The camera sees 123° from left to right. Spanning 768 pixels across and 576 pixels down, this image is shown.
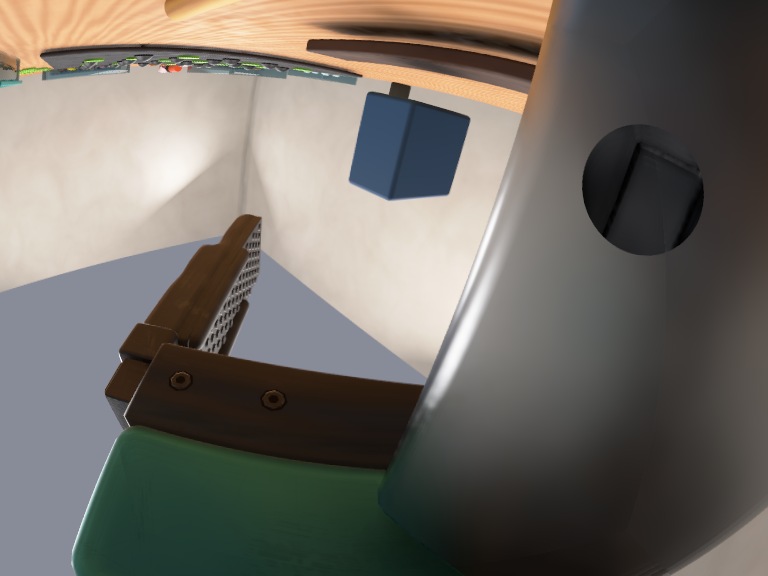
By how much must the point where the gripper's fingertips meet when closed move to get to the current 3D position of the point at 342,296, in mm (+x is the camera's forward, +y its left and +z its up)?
(2500, 302, -74)

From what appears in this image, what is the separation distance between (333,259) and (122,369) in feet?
8.471

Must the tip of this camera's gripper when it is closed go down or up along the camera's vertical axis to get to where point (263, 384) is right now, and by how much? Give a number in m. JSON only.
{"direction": "down", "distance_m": 0.028}

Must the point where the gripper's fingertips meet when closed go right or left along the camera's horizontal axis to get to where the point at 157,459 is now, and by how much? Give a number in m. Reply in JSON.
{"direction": "left", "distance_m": 0.028}

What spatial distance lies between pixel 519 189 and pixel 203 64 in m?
1.466

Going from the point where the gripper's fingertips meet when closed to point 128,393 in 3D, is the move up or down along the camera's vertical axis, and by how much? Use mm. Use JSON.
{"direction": "down", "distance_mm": 33}

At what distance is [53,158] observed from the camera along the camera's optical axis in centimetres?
174.1

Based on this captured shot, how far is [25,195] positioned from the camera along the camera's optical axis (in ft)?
5.464

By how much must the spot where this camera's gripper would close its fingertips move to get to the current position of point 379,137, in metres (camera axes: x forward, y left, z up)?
(0.103, -0.003, 0.104)

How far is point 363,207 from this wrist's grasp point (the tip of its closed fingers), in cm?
220.3

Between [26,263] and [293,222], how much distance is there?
7.821 ft

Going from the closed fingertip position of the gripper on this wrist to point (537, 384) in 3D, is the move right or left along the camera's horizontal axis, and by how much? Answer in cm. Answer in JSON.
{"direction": "right", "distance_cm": 1.6}

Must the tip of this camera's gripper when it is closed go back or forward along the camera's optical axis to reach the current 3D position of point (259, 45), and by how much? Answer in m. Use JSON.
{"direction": "forward", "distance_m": 0.368}

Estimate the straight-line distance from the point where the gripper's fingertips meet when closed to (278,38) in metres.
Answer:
0.459

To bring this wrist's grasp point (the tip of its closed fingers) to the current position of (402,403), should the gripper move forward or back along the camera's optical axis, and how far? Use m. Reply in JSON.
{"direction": "back", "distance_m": 0.088}

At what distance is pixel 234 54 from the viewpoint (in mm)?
627

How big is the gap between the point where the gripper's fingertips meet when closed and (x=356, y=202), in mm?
2245

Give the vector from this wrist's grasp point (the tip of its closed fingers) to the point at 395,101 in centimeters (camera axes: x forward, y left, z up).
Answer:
(8.5, -1.4, 12.6)

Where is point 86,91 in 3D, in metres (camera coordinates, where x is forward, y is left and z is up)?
(1.702, 2.182, 1.441)

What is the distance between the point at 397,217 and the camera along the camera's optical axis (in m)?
2.131
